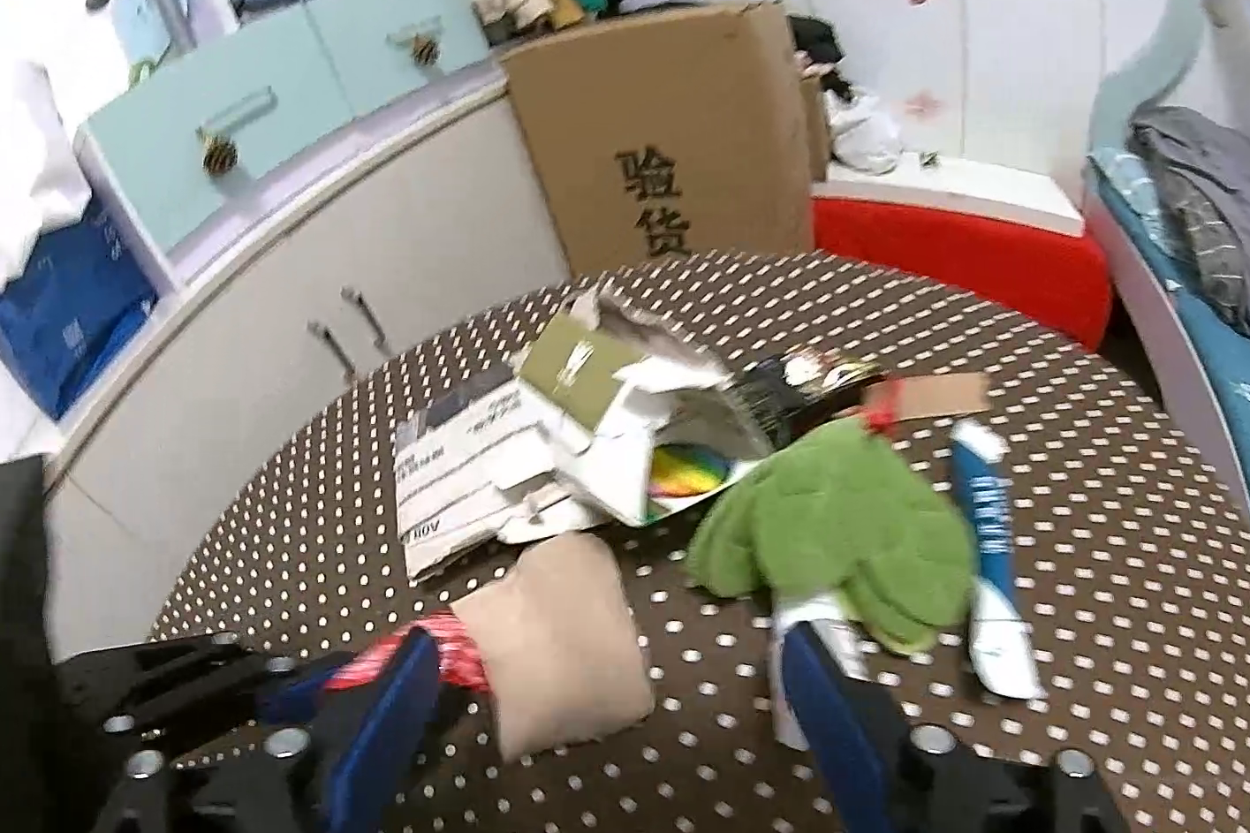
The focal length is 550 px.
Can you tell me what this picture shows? A robot gripper reaches over a round table with a brown, white-dotted cover, on which lie torn packaging, a green cloth item, a blue and white tube-like object and a tan piece with red wrapped around it, in a room with cabinets and a large cardboard box.
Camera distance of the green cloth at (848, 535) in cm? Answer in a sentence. The green cloth at (848, 535) is at a depth of 14 centimetres.
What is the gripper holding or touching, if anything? Nothing clearly held between its jaws
